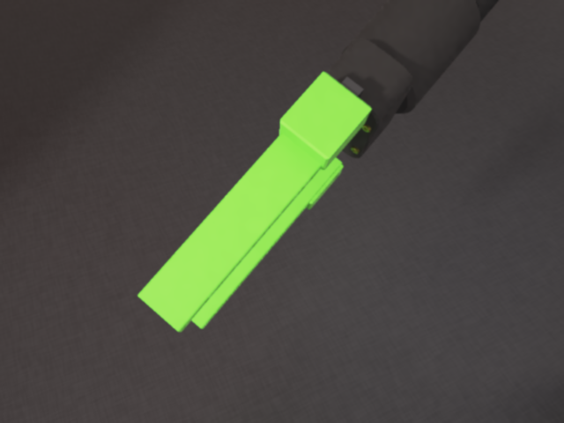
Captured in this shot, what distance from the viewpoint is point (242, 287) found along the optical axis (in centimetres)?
59.4

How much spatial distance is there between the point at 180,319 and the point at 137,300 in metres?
0.388

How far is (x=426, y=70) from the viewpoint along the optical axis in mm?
263

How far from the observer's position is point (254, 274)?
0.606m

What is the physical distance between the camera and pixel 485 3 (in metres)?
0.278

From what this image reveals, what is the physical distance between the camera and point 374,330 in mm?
568

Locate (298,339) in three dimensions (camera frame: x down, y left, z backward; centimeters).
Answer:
(13.8, -1.8, -55.6)

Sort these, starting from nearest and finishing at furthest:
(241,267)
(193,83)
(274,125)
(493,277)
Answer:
(241,267) < (493,277) < (274,125) < (193,83)

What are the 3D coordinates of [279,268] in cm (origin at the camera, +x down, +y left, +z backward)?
(6.7, 0.3, -61.3)

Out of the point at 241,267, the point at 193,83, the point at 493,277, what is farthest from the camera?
the point at 193,83

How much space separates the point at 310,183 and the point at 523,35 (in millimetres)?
856

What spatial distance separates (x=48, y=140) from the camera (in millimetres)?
732

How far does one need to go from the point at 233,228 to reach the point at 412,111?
0.653 metres

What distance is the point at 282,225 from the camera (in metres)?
0.296

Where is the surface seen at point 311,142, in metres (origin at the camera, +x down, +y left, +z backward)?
(-0.029, -0.012, -0.218)

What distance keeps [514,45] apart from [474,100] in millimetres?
200

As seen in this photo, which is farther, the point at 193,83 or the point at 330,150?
the point at 193,83

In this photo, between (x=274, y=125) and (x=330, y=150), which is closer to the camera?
(x=330, y=150)

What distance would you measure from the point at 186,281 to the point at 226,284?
0.242 ft

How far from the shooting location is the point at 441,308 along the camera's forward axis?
589 millimetres

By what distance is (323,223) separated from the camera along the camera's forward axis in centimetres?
66.0

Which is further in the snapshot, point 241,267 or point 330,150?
point 241,267
